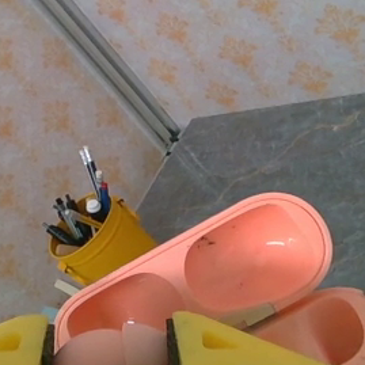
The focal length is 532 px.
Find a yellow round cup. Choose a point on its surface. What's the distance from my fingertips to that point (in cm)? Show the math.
Where the fingertips would meet: at (114, 341), depth ≈ 9.3 cm
Yellow round cup: at (105, 243), depth ≈ 56.7 cm
Ahead = object depth - fingertip depth = 56.7 - 9.3 = 47.4 cm
Right of the fingertips ≈ -0.8 cm
Down from the fingertips ≈ 7.3 cm
Straight-line distance = sqrt(ahead^2 + right^2 + down^2) = sqrt(47.4^2 + (-0.8)^2 + 7.3^2) = 48.0 cm
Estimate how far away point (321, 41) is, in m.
0.603
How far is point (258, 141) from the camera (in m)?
0.689
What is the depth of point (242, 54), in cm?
68.5
